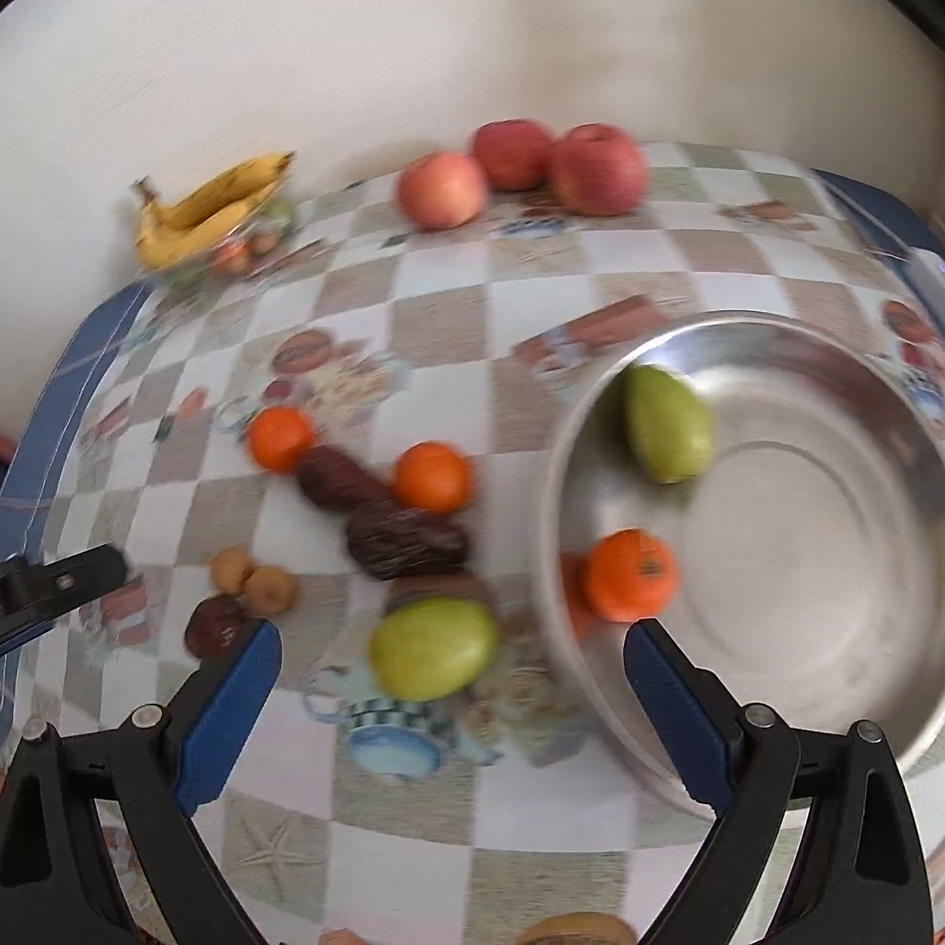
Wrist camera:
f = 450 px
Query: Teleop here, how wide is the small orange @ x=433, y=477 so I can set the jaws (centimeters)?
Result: 3.5 cm
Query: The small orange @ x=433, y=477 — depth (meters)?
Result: 0.189 m
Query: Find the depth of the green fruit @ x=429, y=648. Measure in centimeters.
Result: 15.5 cm
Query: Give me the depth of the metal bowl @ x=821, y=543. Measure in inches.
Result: 6.1 in
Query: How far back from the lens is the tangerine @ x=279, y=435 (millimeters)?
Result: 224 mm
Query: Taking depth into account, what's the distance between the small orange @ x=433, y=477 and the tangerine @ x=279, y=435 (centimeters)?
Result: 9.4 cm
